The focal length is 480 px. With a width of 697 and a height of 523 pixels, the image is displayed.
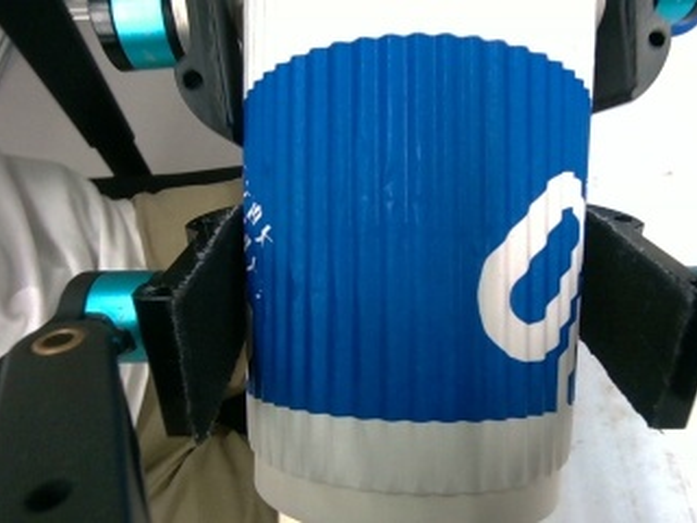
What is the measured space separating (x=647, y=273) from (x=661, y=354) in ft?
0.042

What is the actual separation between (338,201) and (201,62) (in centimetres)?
7.5

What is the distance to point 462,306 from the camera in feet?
0.231

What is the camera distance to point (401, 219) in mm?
69

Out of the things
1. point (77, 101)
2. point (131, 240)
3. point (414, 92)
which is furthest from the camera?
point (77, 101)

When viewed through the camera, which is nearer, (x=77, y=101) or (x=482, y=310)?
(x=482, y=310)

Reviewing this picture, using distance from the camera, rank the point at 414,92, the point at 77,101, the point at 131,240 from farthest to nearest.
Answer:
1. the point at 77,101
2. the point at 131,240
3. the point at 414,92

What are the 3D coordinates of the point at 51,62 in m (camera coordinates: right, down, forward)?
(-0.270, -0.182, 0.440)

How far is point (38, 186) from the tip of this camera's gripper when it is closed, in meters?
0.353

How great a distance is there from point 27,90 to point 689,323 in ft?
5.260

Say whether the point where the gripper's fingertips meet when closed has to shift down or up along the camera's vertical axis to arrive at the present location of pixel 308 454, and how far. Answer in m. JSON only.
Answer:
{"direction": "down", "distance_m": 0.025}

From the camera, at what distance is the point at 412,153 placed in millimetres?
69

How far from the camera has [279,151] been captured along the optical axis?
0.077 meters

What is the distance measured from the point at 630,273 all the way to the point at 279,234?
60 mm

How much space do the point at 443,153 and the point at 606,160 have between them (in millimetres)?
249

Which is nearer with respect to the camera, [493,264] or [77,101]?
[493,264]

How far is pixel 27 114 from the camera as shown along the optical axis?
1.262 meters

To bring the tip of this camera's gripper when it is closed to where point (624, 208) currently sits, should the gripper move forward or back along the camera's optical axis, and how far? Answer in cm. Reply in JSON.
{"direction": "forward", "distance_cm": 14.5}

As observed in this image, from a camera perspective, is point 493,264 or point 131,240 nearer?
point 493,264

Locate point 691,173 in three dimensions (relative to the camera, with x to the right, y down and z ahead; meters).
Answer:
(0.198, -0.051, 0.263)

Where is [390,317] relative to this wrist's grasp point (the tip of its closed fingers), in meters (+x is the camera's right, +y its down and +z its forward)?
(-0.008, 0.002, -0.041)

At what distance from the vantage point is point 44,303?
11.80 inches

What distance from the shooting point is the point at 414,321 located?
70mm

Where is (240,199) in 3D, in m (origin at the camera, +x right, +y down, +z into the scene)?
(-0.096, -0.056, 0.430)

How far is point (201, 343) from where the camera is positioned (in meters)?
0.078

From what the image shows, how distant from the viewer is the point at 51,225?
34.2 centimetres
